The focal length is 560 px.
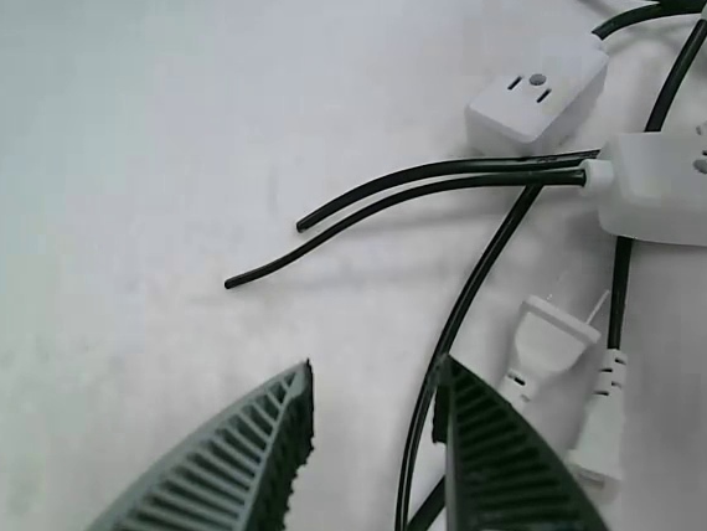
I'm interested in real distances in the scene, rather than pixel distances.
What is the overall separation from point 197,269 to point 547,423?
156 mm

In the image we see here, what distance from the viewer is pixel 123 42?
0.348 meters

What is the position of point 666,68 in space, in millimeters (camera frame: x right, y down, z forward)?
(130, -81, 236)

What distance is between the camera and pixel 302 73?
28.7cm

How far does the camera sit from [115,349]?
0.794 feet

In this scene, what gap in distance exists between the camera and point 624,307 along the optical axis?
19.1 centimetres

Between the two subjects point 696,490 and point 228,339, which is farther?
point 228,339

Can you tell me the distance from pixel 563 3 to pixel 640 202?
12.5cm

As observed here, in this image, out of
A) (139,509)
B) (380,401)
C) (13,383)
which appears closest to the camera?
(139,509)

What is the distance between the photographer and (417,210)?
0.767 ft

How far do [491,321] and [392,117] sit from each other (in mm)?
108

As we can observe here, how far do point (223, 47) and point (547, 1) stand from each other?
0.171 meters

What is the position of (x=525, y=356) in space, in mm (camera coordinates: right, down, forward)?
(57, 30, 187)

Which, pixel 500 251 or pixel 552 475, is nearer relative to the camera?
pixel 552 475

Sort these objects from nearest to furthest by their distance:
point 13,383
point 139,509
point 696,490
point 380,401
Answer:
point 139,509, point 696,490, point 380,401, point 13,383

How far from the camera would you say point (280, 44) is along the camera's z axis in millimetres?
304

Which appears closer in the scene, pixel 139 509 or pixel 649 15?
pixel 139 509

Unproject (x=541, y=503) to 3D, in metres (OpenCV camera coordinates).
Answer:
(0.031, 0.039, 0.092)

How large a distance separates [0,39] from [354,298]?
354 millimetres

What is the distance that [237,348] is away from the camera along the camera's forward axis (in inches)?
9.01

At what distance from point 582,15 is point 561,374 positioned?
0.167 m

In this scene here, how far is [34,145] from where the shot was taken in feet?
1.075

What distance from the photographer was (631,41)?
24.5cm
